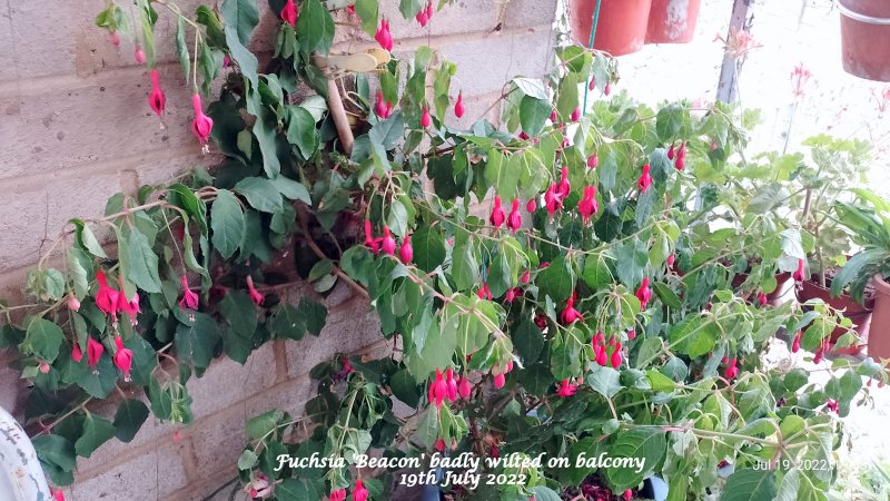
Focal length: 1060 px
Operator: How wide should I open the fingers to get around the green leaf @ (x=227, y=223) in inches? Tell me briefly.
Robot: 1.0 in, roughly.
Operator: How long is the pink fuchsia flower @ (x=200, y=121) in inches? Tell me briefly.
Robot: 1.7 in, roughly.
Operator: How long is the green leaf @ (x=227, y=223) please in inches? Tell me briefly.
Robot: About 2.0 in.
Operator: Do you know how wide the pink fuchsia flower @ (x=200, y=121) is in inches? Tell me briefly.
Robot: 0.6 in or so.
